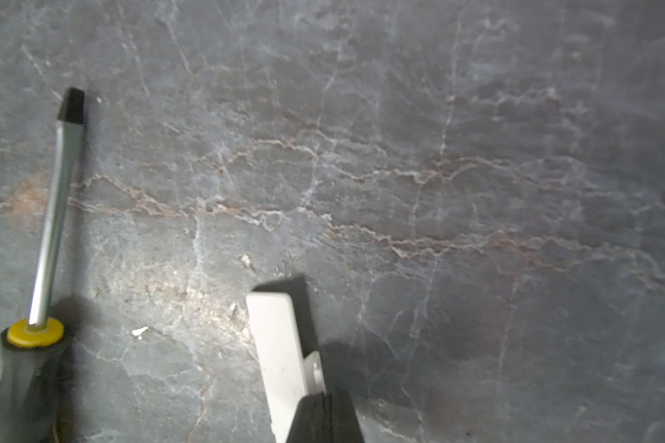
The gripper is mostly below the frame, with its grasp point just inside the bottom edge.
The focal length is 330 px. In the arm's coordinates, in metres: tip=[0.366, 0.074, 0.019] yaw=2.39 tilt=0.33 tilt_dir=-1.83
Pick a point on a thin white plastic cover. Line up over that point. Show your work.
Thin white plastic cover: at (292, 376)
Going straight down, the gripper lands at: (331, 396)
Gap right in the picture ≈ -0.010 m
Gap up in the picture ≈ 0.010 m
Picture right, in the arm's axes = (cos(yaw), sin(yaw)) = (cos(2.39), sin(2.39)) = (-0.731, 0.683)
Picture up, in the arm's axes = (-sin(yaw), cos(yaw)) = (-0.683, -0.731)
Move = gap right · picture right + gap up · picture up = -0.010 · (-0.731, 0.683) + 0.010 · (-0.683, -0.731) = (0.000, -0.014) m
New position = tip + move = (0.366, 0.074) + (0.000, -0.014) = (0.366, 0.060) m
Length of the move = √(0.000² + (-0.014)²) = 0.014 m
Already lined up (within 0.02 m)? 0.014 < 0.02, so yes
